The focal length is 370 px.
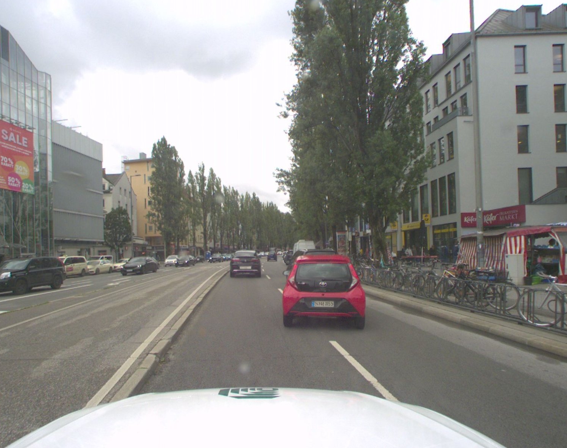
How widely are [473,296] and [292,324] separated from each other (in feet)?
15.8

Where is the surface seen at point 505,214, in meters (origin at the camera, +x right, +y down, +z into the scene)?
(16.68, -0.58, 30.24)

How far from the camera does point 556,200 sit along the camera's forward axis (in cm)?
2987

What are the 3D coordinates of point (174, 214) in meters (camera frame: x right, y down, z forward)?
(-22.22, -1.91, 72.04)

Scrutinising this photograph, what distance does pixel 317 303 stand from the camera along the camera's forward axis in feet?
22.6

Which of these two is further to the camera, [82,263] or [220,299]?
[82,263]

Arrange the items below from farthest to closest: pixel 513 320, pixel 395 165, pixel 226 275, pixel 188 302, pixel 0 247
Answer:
pixel 0 247, pixel 395 165, pixel 226 275, pixel 188 302, pixel 513 320

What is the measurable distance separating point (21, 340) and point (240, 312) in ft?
15.3

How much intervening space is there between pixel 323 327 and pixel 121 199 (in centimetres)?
7779

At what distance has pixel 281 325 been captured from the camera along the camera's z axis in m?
7.30

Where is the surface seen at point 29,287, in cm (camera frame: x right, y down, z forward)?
(-1147, 279, 1520)

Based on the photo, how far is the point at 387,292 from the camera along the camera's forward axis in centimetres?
1254

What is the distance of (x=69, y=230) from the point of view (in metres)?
50.2

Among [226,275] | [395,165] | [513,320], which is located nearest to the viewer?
[513,320]

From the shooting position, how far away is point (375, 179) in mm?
27830

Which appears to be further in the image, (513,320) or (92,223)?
(92,223)

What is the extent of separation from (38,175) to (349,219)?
3367cm

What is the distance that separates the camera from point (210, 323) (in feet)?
24.7

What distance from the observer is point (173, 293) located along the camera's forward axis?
12369 millimetres

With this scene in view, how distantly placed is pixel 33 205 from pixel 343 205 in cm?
3253

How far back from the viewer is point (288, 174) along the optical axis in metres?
30.5

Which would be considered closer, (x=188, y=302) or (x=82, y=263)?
(x=188, y=302)

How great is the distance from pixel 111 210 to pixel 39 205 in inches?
1332
